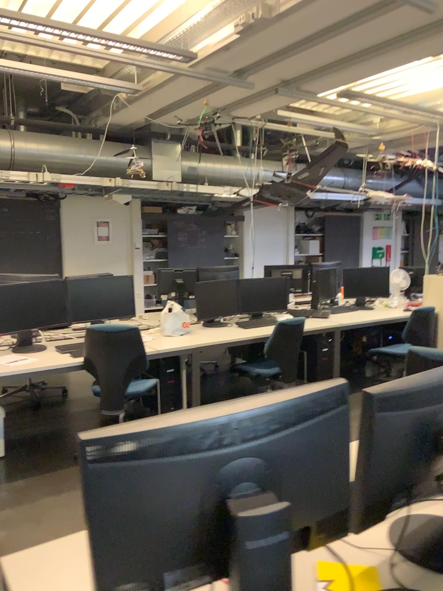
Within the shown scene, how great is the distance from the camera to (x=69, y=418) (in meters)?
4.14

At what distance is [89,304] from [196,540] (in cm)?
325

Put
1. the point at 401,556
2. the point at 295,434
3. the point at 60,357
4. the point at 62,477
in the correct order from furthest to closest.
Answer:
the point at 60,357 → the point at 62,477 → the point at 401,556 → the point at 295,434

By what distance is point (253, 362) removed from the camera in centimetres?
427

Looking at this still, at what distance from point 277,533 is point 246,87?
157 inches

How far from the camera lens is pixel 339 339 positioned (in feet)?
15.6

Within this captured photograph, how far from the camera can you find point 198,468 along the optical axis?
2.87ft

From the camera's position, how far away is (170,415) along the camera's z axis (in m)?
0.89

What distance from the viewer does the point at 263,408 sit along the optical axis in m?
0.94

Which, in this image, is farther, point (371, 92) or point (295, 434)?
point (371, 92)

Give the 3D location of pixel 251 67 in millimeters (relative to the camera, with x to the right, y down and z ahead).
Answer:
(220, -1712, 3711)

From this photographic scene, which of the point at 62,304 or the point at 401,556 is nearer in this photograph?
the point at 401,556

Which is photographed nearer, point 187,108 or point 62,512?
point 62,512

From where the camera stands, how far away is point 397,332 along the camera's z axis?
16.2ft

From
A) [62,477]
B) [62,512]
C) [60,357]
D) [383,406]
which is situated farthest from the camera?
[60,357]

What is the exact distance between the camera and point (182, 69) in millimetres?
3748

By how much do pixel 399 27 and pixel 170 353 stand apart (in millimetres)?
2646

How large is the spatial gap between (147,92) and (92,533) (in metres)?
4.17

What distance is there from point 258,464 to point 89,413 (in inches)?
138

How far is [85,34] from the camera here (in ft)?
10.1

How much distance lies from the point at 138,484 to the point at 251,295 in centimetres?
410

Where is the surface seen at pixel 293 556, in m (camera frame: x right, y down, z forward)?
(0.18, 0.66, 1.23)

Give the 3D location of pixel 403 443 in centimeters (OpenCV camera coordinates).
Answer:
(43, 36, 118)
